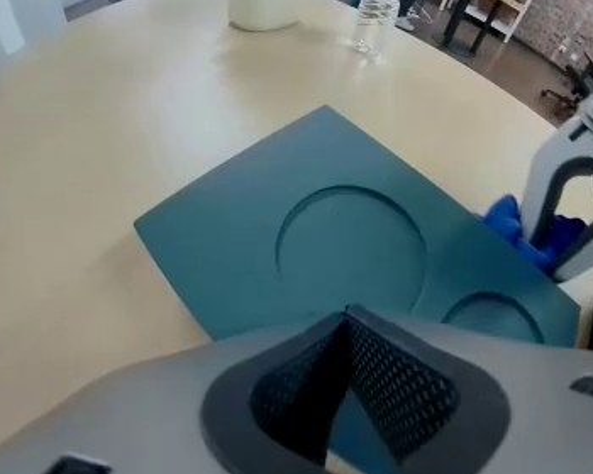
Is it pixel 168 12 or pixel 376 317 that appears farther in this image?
pixel 168 12

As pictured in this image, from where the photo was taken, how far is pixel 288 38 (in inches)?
13.36

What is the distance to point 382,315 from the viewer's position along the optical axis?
0.101 meters

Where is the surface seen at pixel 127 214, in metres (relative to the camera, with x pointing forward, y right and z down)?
(0.207, -0.145, -0.014)

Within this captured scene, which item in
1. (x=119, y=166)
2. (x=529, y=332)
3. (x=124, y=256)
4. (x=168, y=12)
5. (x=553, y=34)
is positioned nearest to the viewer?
(x=529, y=332)

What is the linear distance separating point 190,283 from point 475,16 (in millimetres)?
4760

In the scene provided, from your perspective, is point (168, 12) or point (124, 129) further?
point (168, 12)

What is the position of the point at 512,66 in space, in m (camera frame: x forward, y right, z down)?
(2.044, 2.708, -2.069)

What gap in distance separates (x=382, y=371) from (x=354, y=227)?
0.242 feet

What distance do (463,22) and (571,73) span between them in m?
1.817

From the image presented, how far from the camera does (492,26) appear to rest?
2.383 m

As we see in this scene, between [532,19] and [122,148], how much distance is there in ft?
17.496

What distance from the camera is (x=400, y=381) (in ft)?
0.247

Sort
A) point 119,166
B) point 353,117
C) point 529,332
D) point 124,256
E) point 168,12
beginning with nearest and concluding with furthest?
point 529,332 < point 124,256 < point 119,166 < point 353,117 < point 168,12

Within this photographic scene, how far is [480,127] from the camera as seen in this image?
0.283 m

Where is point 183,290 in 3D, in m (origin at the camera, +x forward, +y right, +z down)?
(0.119, -0.052, 0.026)

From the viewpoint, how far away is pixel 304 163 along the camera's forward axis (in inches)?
5.91

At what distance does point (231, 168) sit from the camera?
14.6cm

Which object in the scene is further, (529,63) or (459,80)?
(529,63)

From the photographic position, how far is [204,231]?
130 millimetres

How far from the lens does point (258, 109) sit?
0.868 ft

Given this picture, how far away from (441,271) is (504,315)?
0.057 m

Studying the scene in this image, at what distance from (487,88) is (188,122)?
1.612ft
